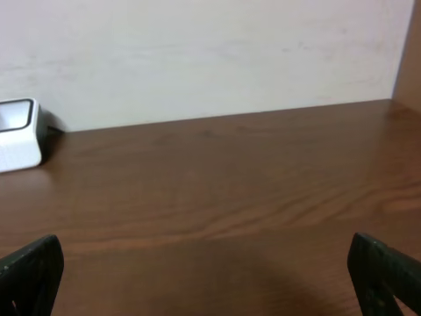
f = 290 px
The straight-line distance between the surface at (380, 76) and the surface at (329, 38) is 164 mm.
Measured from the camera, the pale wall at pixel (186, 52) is 536 mm away.
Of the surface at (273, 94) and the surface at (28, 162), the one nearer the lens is the surface at (28, 162).
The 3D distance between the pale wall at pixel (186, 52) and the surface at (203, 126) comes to 146 mm.
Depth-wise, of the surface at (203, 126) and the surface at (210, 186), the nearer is the surface at (210, 186).
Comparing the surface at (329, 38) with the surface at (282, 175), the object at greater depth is the surface at (329, 38).
